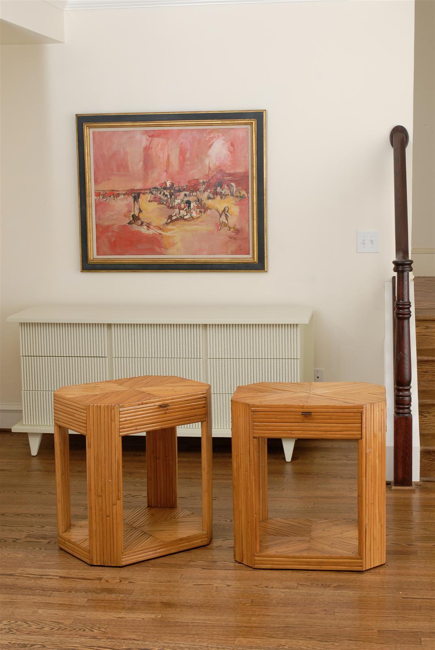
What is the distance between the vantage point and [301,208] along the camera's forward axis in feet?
13.3

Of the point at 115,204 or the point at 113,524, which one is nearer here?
the point at 113,524

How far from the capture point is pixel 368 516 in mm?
2406

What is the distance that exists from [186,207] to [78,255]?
722mm

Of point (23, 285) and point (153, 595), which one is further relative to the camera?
point (23, 285)

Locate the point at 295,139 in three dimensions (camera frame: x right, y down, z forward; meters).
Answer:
(0.45, -1.06, 3.99)

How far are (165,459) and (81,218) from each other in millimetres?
1838

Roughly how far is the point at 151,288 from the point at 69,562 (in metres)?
1.99

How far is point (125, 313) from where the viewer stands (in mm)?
3830

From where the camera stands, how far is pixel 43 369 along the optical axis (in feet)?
12.6

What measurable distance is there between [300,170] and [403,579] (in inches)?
94.9

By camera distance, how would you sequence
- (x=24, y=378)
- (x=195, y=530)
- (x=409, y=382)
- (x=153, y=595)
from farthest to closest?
(x=24, y=378) → (x=409, y=382) → (x=195, y=530) → (x=153, y=595)

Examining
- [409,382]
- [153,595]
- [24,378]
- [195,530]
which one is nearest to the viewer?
[153,595]

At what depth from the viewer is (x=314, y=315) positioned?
161 inches

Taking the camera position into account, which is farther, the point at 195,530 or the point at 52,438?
the point at 52,438

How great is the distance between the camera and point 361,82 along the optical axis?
3902mm

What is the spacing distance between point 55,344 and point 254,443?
1.74 metres

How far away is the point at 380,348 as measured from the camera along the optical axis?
4082 millimetres

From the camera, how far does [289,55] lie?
3.93 metres

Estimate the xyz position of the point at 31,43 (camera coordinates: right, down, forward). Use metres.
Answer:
(-1.09, -1.65, 4.10)

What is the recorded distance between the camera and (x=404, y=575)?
239cm

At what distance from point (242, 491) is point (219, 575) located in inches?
11.6

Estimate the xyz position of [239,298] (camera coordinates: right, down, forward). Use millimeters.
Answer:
(128, -155, 4145)
